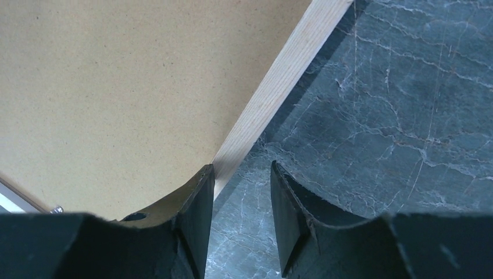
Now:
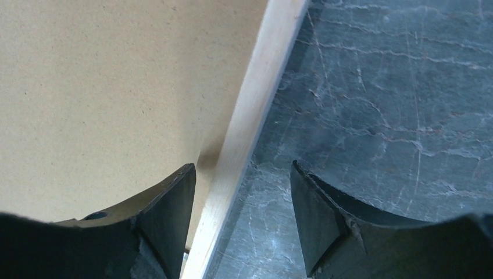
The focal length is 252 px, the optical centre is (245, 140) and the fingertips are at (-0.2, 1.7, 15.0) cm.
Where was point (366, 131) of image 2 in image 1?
[379, 131]
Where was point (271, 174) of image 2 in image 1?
[276, 155]
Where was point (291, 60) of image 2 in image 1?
[325, 46]
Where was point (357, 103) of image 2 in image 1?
[378, 102]
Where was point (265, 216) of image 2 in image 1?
[260, 195]
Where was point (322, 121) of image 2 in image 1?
[340, 112]
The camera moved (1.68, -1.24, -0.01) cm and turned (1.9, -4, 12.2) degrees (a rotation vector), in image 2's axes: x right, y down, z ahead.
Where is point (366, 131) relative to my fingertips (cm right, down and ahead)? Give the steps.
Same point in image 1: (379, 131)
Lens distortion: small
Without the rotation = (379, 131) rotated by (-1.9, 4, -12.2) degrees = (398, 108)
Parallax in x = 398 - 366 = 32 px
Pixels from centre = 398 - 245 = 153 px
Depth = (focal length * move right - pixels from centre * move ahead) / parallax = (252 * 1.68 - 153 * (-0.01)) / 32 = (423.36 - (-1.53)) / 32 = 424.89 / 32 = 13.3 cm
Right of the camera = (x - centre x) * depth / focal length = (366 - 245) * 13.3 / 252 = 6.4 cm
Down from the camera = (y - centre y) * depth / focal length = (131 - 140) * 13.3 / 252 = -0.5 cm
Offset = (right, down, depth) - fingertips = (6.4, -0.5, 13.3) - (-0.2, 1.7, 15.0) = (6.6, -2.2, -1.7) cm
Is that point where the fingertips would close? no
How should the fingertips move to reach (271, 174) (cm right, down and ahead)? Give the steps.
Same point in image 1: (276, 155)
Lens distortion: small
Without the rotation = (276, 155) rotated by (-1.9, 4, -12.2) degrees = (297, 155)
Parallax in x = 297 - 271 = 26 px
Pixels from centre = 297 - 245 = 52 px
Depth = (focal length * move right - pixels from centre * move ahead) / parallax = (252 * 1.68 - 52 * (-0.01)) / 26 = (423.36 - (-0.52)) / 26 = 423.88 / 26 = 16.3 cm
Right of the camera = (x - centre x) * depth / focal length = (271 - 245) * 16.3 / 252 = 1.7 cm
Down from the camera = (y - centre y) * depth / focal length = (174 - 140) * 16.3 / 252 = 2.2 cm
Offset = (right, down, depth) - fingertips = (1.7, 2.2, 16.3) - (-0.2, 1.7, 15.0) = (1.9, 0.5, 1.3) cm
Is that point where the fingertips would close? maybe
